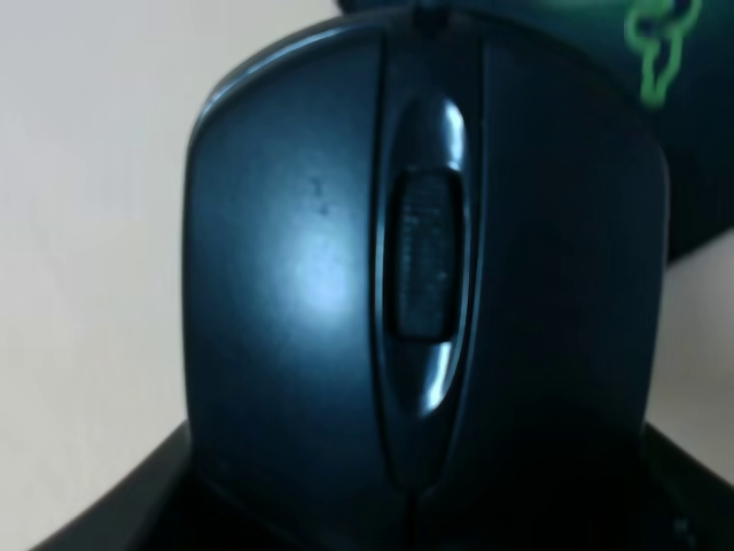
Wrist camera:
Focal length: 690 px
- What margin of depth does the point at column 12, row 338 have over the point at column 643, row 232? [inches] Just the number.
= 7
- Tell me if the point at column 343, row 185 is nearer to the camera than 2 inches.
= Nope.
- What's the camera depth reading for the point at column 233, row 339? [inches] Just the number.
= 3
- Does the point at column 643, row 149 sit beyond the 7.6 inches mark from the camera?
= Nope.
- how far away is the point at column 609, row 289 from the camera in this shot
[inches] Just the number.
= 3
- Say how far the point at column 233, row 339 is from the point at column 643, row 232. [inches] Just the number.
= 2
